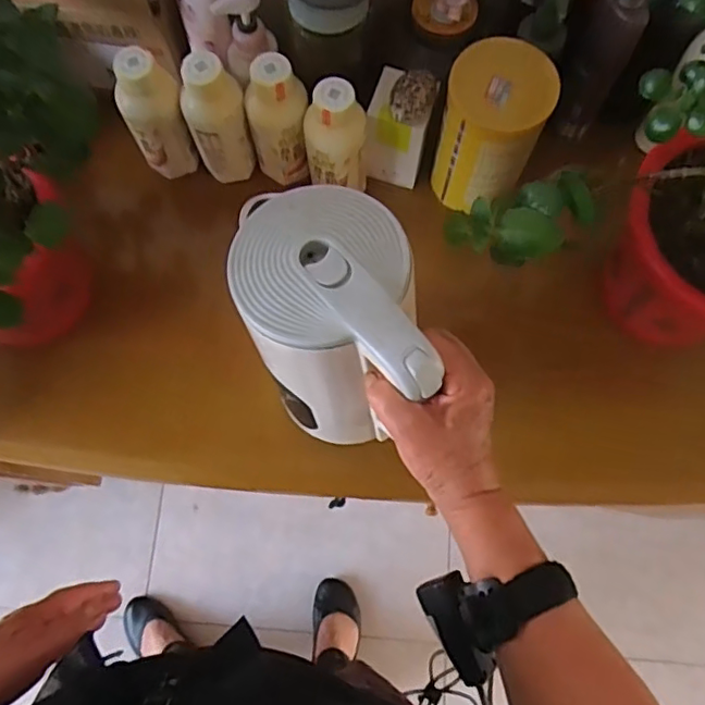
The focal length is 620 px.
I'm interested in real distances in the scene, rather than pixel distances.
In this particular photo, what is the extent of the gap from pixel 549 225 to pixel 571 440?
0.885ft

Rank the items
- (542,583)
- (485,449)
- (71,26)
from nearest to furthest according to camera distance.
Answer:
(542,583), (485,449), (71,26)

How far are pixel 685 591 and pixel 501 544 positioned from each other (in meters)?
1.035

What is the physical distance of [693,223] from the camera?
21.10 inches

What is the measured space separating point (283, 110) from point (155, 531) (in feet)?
3.050

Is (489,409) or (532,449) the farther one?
(532,449)

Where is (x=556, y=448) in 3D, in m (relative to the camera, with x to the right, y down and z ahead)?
(0.210, 0.099, 0.636)

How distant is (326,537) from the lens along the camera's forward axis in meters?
1.225

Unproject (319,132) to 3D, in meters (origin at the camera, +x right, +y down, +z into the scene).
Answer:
(-0.032, -0.214, 0.597)

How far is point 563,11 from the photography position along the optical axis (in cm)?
54.9

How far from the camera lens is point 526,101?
0.570 m

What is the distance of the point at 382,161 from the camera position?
694 mm

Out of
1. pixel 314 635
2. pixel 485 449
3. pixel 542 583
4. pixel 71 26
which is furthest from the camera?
pixel 314 635

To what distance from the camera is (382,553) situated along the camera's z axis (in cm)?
121.7

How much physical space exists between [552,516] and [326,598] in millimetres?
471

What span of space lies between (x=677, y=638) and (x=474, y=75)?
1.126 metres

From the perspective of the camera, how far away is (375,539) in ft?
4.007

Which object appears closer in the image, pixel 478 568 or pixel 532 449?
pixel 478 568

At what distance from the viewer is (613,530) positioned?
120.9 centimetres

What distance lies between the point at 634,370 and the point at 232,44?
0.537m

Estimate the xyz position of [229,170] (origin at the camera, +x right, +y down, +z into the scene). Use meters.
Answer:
(-0.139, -0.205, 0.693)

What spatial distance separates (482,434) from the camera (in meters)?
0.412

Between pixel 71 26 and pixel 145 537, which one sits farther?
pixel 145 537
